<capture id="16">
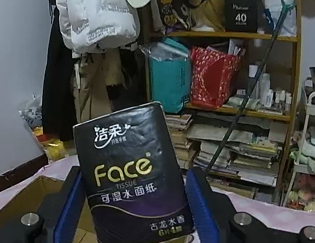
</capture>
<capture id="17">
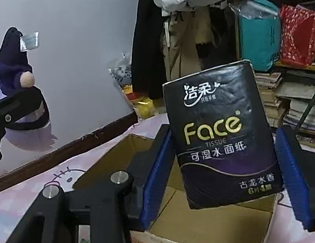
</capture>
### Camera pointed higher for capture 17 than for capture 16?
No.

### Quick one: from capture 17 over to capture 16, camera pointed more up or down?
Up.

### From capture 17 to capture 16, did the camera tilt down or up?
Up.

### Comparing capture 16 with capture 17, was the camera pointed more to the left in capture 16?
No.

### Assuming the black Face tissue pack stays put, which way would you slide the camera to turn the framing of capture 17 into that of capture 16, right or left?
Right.

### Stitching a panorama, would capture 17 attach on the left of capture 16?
Yes.

